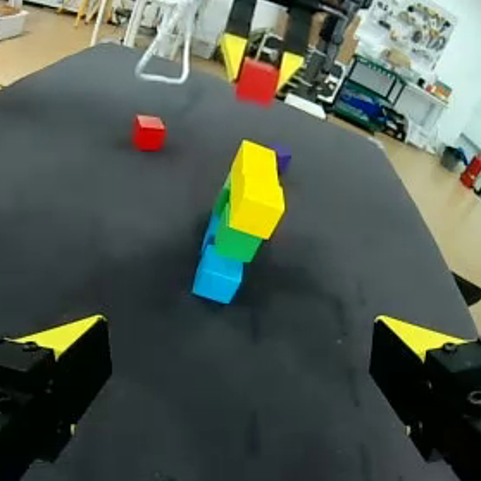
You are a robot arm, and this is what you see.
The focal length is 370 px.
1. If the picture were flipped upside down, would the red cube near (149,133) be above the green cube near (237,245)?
no
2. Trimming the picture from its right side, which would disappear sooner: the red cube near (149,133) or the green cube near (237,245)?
the green cube
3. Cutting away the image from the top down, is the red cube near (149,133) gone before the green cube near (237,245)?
yes
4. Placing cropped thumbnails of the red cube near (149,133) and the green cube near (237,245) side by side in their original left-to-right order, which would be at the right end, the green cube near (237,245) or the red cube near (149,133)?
the green cube
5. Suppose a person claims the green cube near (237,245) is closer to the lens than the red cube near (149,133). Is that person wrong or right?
right
